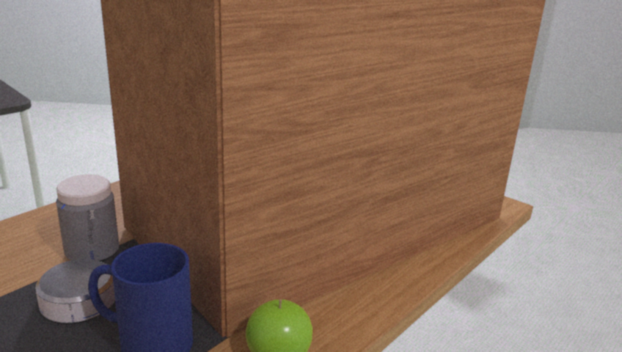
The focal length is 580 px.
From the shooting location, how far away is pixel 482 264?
197.1 cm

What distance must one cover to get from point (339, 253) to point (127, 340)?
26.0cm

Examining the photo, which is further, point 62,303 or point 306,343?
point 62,303

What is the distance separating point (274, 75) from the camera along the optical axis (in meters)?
0.550

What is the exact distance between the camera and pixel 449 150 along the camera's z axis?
0.769m

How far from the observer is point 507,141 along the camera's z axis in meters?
0.851

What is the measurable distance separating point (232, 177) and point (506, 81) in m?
0.430

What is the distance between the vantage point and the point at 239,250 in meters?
0.604

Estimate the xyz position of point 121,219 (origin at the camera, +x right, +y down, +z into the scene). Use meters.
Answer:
(-0.282, 0.065, 0.866)

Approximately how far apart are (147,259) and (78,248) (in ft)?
0.556

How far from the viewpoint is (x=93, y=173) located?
2.465m

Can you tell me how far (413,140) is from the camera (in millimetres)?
714

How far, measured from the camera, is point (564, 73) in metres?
3.106

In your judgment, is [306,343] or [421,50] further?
[421,50]

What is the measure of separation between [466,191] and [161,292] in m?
0.466

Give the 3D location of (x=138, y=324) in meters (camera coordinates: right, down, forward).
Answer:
(-0.169, 0.146, 0.570)

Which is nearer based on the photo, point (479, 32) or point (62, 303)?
point (62, 303)
